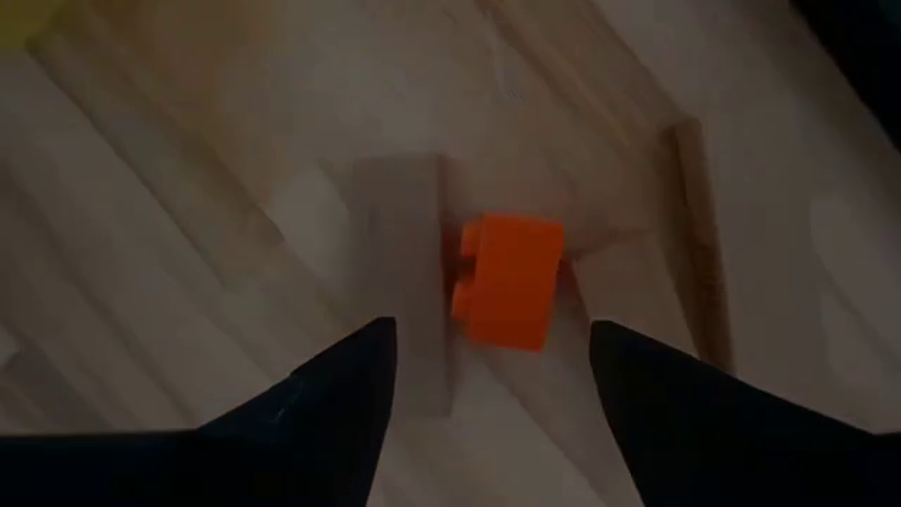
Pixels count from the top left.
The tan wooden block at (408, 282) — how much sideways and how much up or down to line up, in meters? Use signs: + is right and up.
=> (-0.024, 0.001)
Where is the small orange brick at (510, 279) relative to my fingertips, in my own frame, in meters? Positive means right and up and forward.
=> (0.003, 0.011, 0.007)
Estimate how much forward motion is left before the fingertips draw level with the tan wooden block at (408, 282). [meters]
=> 0.027
